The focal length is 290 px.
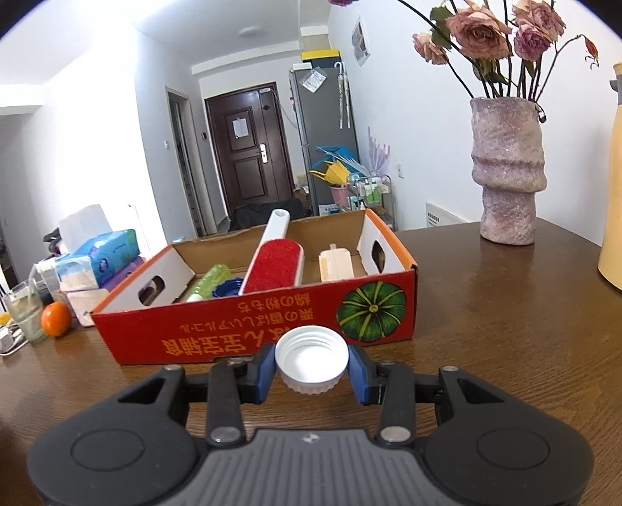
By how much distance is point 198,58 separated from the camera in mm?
3057

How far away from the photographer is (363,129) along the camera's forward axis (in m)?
2.270

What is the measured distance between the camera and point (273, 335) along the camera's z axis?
0.243 metres

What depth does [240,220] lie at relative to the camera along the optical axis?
5.507 ft

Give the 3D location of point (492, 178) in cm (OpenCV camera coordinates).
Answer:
(27.6, -15.8, 36.3)

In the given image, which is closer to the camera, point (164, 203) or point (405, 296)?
point (405, 296)

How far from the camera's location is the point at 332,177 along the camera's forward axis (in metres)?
2.464

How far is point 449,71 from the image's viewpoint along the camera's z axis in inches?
30.60

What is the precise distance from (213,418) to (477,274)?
0.361 metres

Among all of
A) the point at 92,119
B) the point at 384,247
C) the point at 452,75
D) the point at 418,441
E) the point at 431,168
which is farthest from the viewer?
the point at 92,119

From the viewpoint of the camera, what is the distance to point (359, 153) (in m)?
2.657

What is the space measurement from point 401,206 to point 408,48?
3.281ft

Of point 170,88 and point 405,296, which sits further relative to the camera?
point 170,88

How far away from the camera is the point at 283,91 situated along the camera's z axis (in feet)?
12.358

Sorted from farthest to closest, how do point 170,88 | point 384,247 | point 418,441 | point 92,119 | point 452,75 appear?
point 170,88, point 92,119, point 452,75, point 384,247, point 418,441

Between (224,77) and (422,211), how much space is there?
13.199 feet

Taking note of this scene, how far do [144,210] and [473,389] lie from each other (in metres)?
2.877

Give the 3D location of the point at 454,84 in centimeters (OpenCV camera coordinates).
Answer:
(52.1, -72.3, 78.8)

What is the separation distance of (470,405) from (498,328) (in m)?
0.218

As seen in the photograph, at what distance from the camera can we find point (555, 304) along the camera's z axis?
0.239 m

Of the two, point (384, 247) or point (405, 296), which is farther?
point (384, 247)

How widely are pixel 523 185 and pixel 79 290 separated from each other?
694mm

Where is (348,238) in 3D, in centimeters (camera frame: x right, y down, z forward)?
(5.4, -6.4, 43.6)
